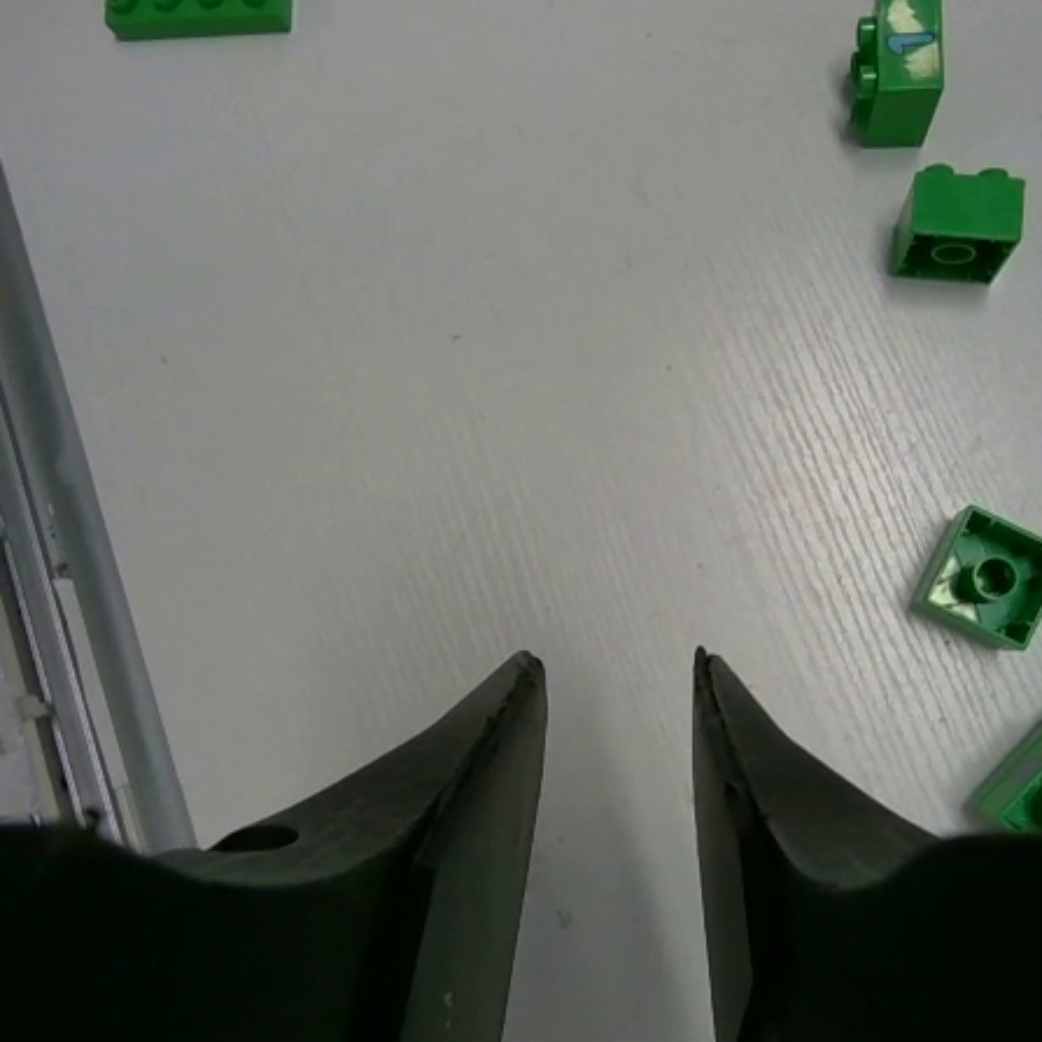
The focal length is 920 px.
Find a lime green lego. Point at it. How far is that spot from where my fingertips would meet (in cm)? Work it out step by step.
Where the fingertips would meet: at (617, 675), depth ≈ 14.9 cm
Lime green lego: at (900, 40), depth ≈ 26.9 cm
Forward = object depth - fingertip depth = 26.9 - 14.9 = 12.0 cm
Right of the fingertips ≈ 7.9 cm
Down from the fingertips ≈ -17.5 cm
Distance = sqrt(forward^2 + right^2 + down^2) = sqrt(12.0^2 + 7.9^2 + (-17.5)^2) = 22.6 cm
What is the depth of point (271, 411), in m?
0.307
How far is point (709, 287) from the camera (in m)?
0.299
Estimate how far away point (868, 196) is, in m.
0.298
